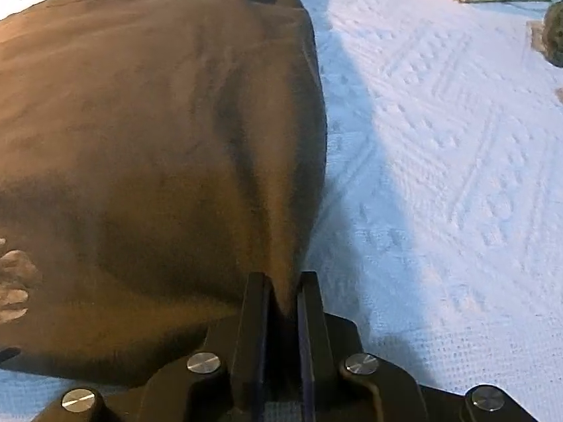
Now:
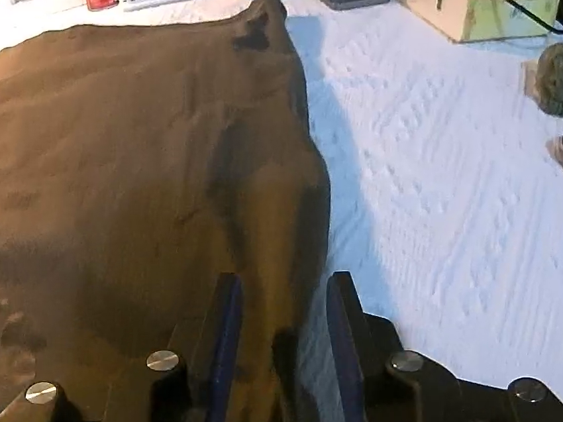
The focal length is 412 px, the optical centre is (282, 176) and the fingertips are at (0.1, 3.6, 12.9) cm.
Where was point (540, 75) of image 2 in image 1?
[547, 29]
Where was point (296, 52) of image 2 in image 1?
[303, 6]
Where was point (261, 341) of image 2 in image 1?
[271, 265]
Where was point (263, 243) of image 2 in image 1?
[272, 172]
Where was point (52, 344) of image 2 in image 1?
[49, 279]
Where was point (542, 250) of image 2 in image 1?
[558, 186]
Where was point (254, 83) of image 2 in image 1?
[262, 31]
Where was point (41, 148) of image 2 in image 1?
[46, 96]
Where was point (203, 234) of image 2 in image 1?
[210, 162]
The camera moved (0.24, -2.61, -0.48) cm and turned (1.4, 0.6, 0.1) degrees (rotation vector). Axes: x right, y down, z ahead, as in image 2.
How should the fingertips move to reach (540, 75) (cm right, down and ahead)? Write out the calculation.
Match in image 1: (547, 29)
Lens distortion: too large to triangulate
Estimated depth ≈ 23.8 cm
Right of the camera ≈ 17.9 cm
Down from the camera ≈ -7.0 cm
Offset = (right, down, depth) - fingertips = (17.9, -7.0, 23.8) - (0.1, 3.6, 12.9) = (17.8, -10.6, 10.9) cm
Between the fingers? no
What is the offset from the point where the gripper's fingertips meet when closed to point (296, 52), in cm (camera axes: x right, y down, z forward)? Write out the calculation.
Match in image 1: (303, 6)
Lens distortion: too large to triangulate
Estimated depth ≈ 28.3 cm
Right of the camera ≈ 1.0 cm
Down from the camera ≈ -8.8 cm
Offset = (right, down, depth) - fingertips = (1.0, -8.8, 28.3) - (0.1, 3.6, 12.9) = (0.9, -12.4, 15.4) cm
Between the fingers? no
